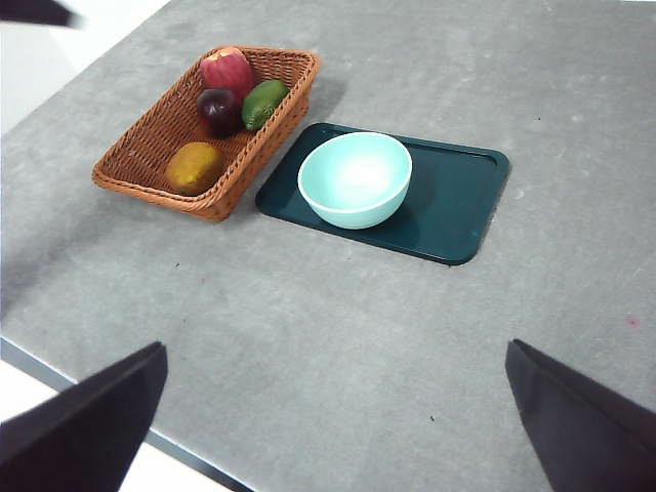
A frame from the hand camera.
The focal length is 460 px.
Along the gripper's pointing direction, the dark tray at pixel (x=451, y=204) lies ahead of the fingertips by 14.8 inches.
The left/right gap between the gripper fingers and the dark tray measures 4.9 inches right.
